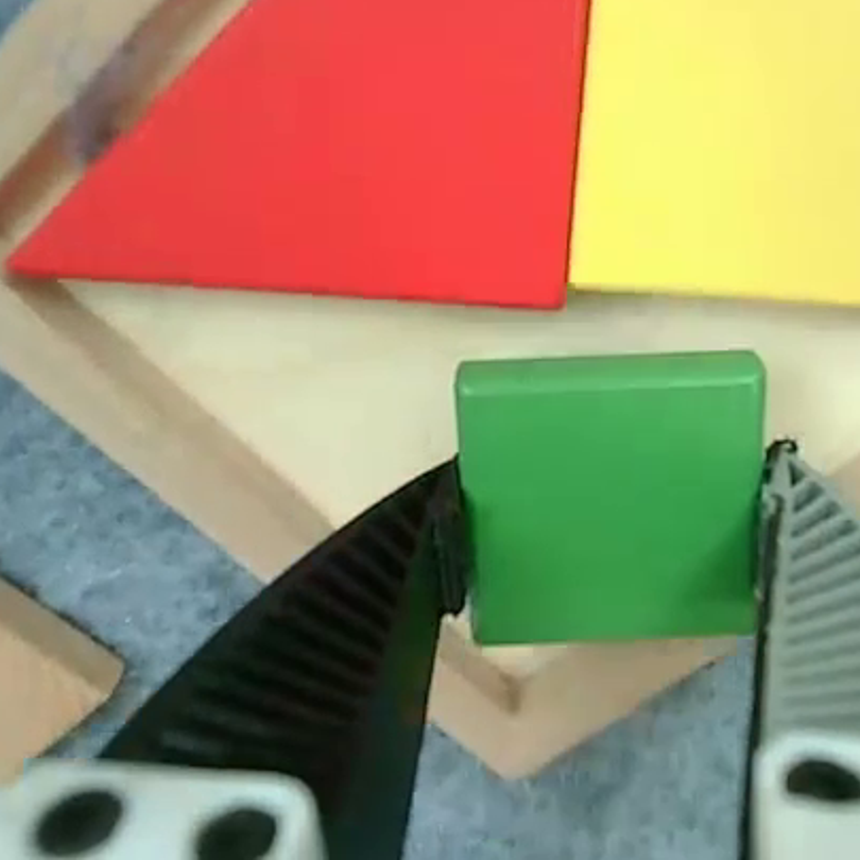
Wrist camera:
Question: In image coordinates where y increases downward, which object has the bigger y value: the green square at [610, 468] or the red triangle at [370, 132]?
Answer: the green square

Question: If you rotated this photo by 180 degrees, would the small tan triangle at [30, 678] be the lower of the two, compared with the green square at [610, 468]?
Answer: no

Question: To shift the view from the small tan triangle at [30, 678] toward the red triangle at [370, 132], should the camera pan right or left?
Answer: right

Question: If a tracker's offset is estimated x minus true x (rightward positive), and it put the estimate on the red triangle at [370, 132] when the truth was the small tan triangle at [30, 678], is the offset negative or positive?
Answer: positive

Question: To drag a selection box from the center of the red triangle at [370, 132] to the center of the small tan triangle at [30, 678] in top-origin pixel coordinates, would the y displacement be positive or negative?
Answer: positive

